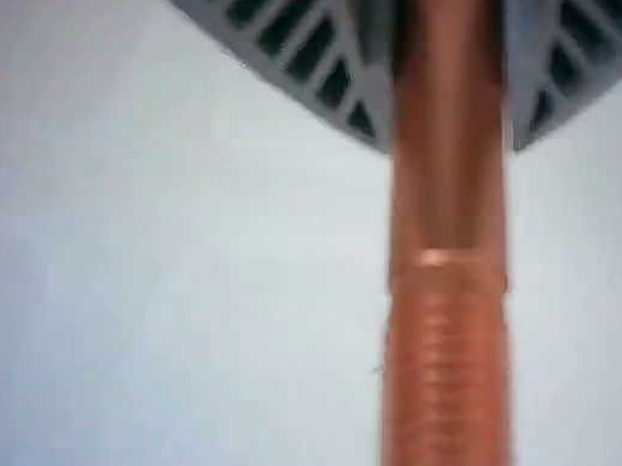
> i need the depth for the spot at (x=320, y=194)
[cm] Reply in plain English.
Somewhere near 19 centimetres.
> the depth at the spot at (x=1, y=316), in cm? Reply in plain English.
19 centimetres or so.
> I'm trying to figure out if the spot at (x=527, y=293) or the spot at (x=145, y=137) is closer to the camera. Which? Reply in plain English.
That's the spot at (x=145, y=137).
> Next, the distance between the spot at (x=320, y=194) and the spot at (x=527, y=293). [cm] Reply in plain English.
Around 9 centimetres.
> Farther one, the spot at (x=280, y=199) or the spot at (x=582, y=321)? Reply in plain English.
My answer is the spot at (x=582, y=321).
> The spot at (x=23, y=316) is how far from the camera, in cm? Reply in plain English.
19 centimetres or so.
